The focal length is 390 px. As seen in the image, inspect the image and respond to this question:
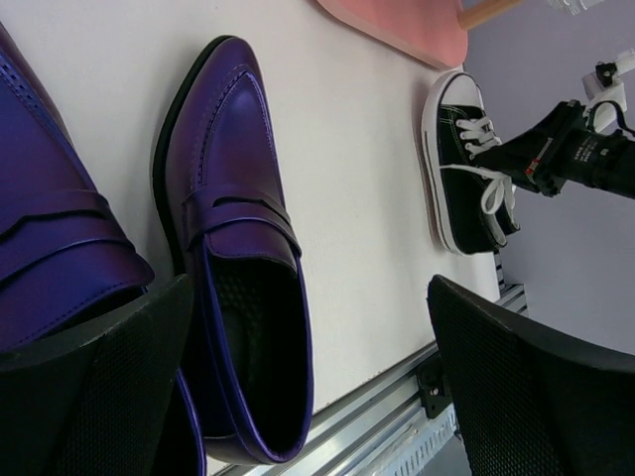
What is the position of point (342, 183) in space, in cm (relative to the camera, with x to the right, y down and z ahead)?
(2.7, -6.2, 43.3)

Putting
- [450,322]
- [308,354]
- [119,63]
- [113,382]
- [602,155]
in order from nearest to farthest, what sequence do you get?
[113,382] < [450,322] < [308,354] < [119,63] < [602,155]

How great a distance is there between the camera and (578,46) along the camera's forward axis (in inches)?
25.78

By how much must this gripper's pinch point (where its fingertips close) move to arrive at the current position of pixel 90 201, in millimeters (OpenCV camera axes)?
(-106, -37, 36)

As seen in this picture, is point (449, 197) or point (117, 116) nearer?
point (117, 116)

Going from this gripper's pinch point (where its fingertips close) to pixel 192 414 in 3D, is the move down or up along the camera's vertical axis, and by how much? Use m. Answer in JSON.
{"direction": "down", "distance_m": 0.067}

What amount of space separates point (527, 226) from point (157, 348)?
2.598 feet

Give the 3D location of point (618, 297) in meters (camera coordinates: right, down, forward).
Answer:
(0.527, 0.102, 0.676)

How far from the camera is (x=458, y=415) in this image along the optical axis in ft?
0.40

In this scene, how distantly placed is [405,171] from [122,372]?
1.565ft

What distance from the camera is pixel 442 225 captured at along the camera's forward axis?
1.813 ft

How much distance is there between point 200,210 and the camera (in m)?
0.24

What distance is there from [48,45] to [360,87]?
1.067 ft

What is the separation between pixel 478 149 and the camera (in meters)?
0.54

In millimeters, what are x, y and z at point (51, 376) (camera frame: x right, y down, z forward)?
(-48, 25, 69)

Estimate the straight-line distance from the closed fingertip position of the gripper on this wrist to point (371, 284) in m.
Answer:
0.31

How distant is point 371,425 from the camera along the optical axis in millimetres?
424

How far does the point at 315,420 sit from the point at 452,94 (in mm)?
469

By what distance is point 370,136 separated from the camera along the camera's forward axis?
0.48 m

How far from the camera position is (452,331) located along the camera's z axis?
0.13 metres

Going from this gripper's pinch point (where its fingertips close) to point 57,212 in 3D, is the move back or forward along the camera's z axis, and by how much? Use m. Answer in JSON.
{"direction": "forward", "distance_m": 0.021}

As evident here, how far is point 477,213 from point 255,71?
39.4cm

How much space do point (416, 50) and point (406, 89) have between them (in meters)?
0.05

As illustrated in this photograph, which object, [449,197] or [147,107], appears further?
[449,197]

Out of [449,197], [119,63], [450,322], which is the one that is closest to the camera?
[450,322]

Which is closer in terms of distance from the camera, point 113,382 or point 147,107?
point 113,382

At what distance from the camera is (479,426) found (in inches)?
4.21
